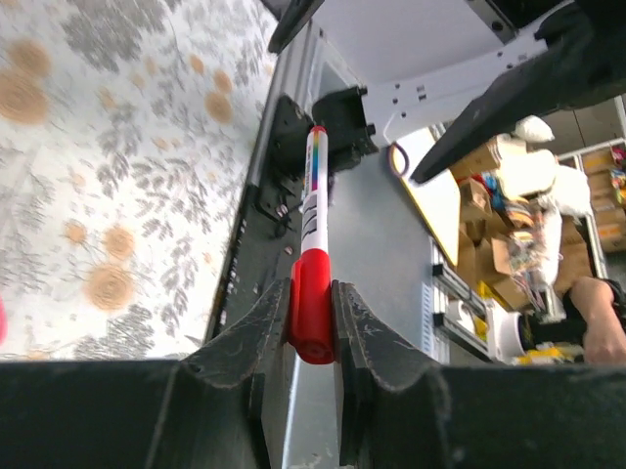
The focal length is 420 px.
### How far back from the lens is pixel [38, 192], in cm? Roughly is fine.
~34 cm

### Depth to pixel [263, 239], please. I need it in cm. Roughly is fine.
~53 cm

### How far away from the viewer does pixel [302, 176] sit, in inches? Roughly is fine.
~23 in

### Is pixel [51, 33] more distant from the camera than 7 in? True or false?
True

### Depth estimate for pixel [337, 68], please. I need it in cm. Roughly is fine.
~78 cm

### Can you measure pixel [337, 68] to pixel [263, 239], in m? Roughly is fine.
~0.41 m

